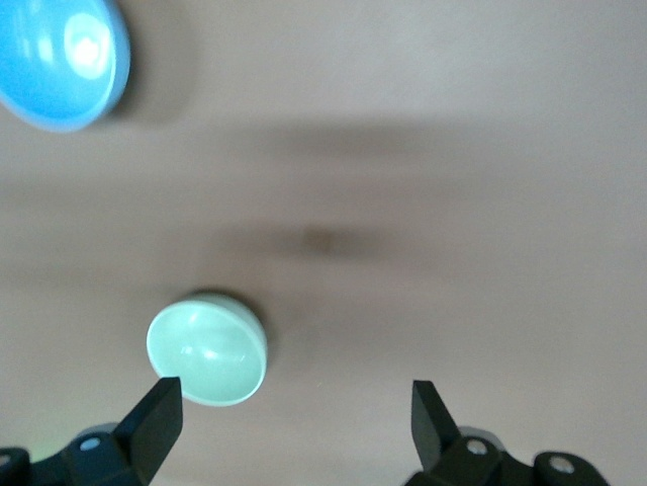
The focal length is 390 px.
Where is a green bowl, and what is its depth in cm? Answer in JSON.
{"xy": [207, 349], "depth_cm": 45.6}
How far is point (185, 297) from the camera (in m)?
0.46
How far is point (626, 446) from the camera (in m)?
0.45
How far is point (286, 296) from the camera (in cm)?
43.8
